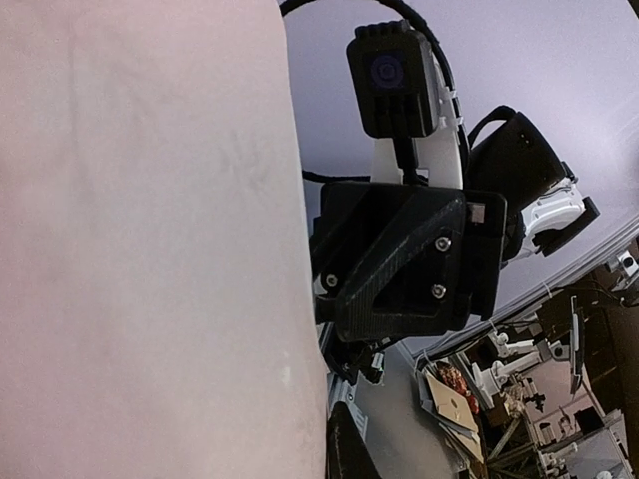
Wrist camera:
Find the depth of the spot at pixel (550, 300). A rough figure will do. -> 27 inches
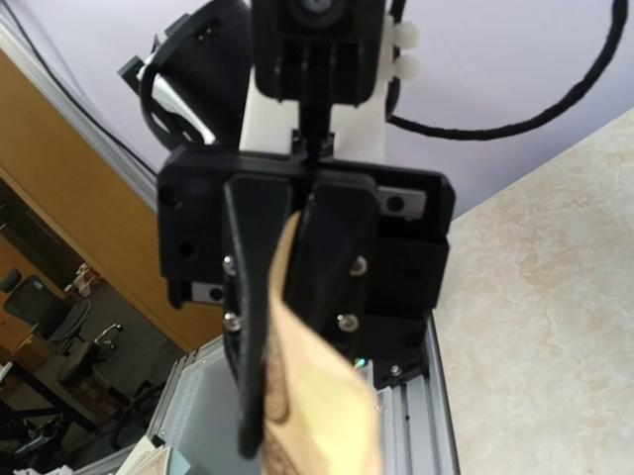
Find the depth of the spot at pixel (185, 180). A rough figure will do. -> 6 inches
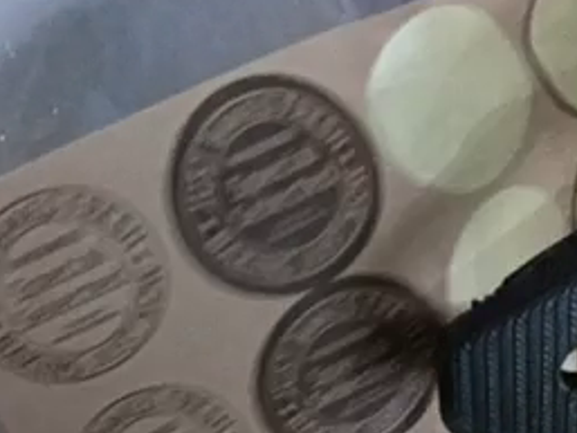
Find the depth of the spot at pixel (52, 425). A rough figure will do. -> 4 inches
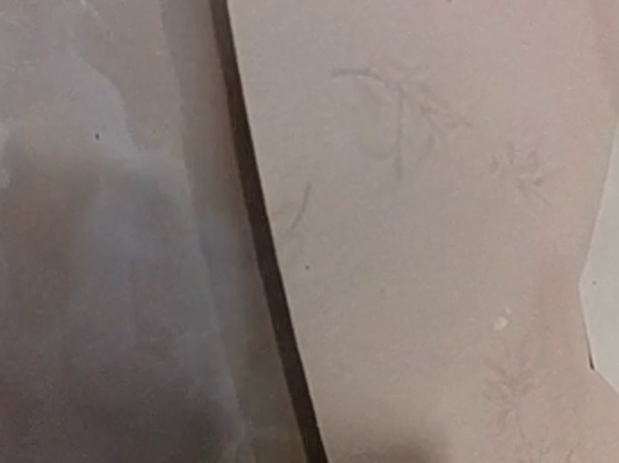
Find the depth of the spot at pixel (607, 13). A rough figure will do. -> 5 inches
